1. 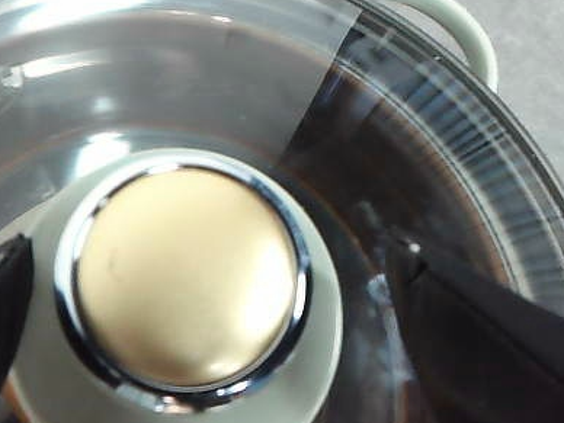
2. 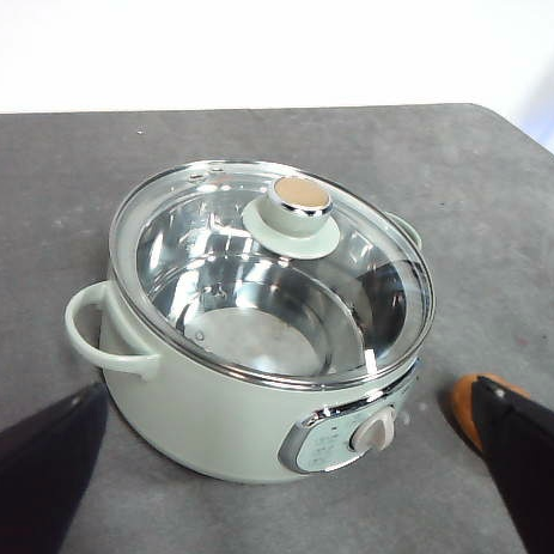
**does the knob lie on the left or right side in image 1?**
Left.

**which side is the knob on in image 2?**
Right.

